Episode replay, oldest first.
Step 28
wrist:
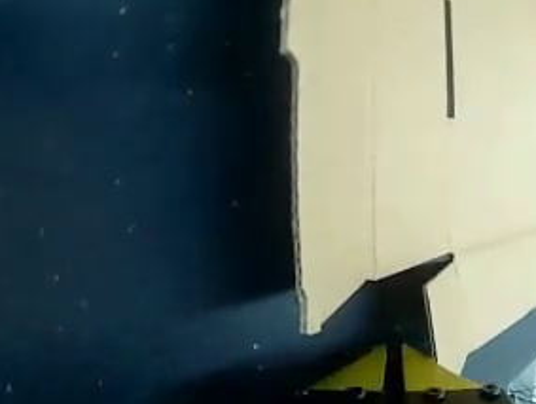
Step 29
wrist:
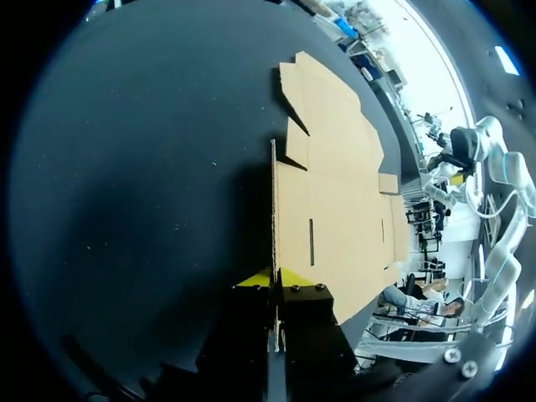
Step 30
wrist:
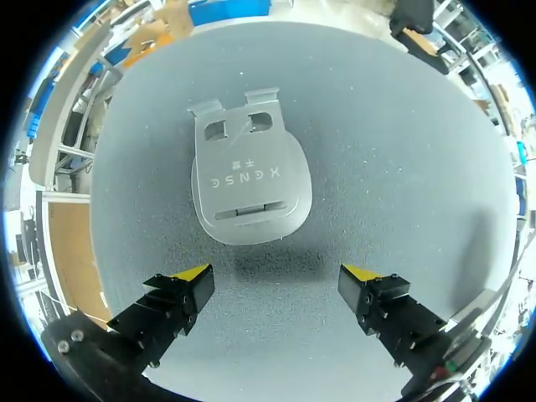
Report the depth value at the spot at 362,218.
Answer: Approximately 12.4cm
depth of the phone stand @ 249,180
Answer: Approximately 10.1cm
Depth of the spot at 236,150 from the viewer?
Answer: Approximately 10.2cm
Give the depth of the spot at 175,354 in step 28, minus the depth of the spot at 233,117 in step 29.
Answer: -5.6cm
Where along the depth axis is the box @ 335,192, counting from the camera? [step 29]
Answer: Approximately 18.8cm
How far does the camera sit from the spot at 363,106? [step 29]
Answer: Approximately 34.8cm
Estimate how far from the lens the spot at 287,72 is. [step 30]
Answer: Approximately 12.5cm
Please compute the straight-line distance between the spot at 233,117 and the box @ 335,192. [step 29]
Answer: Approximately 13.1cm
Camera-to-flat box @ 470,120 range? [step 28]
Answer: Approximately 12.0cm
